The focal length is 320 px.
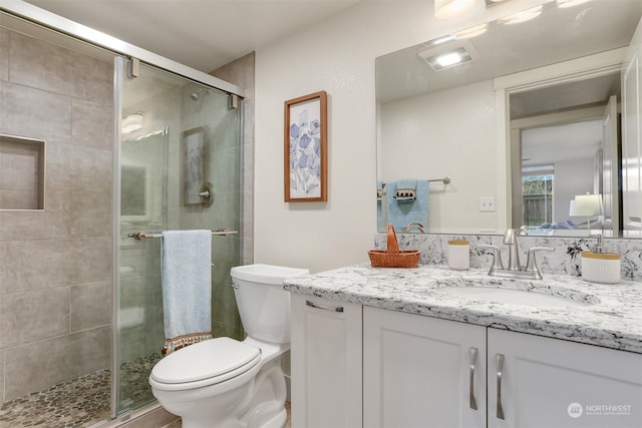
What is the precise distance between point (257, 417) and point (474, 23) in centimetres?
205

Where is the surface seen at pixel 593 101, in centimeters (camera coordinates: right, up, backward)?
(97, 40, -115)

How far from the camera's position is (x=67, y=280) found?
203 cm

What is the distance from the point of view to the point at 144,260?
5.49 feet

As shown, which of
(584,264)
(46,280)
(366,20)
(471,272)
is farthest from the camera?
(46,280)

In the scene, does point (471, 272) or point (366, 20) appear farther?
point (366, 20)

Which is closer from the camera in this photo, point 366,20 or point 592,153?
point 592,153

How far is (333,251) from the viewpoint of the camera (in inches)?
69.7

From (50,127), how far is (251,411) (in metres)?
2.04

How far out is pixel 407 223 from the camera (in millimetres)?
1540

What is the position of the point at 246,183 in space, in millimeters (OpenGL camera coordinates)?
(-508, 205, -2184)

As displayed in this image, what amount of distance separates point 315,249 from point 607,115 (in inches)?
54.1

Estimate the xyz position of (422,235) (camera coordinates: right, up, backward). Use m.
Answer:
(0.47, -0.10, -1.48)

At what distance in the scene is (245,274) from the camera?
168cm

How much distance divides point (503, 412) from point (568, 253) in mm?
726

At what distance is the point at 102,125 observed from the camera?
2.21 m

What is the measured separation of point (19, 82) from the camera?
1.86 m

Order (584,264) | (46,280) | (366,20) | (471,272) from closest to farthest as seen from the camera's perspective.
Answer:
1. (584,264)
2. (471,272)
3. (366,20)
4. (46,280)

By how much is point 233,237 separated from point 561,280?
1.75 metres

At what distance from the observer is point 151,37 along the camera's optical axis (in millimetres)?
2018

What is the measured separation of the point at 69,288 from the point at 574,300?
8.50 ft

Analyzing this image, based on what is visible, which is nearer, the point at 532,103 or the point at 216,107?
the point at 532,103

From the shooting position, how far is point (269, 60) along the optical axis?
2.09m
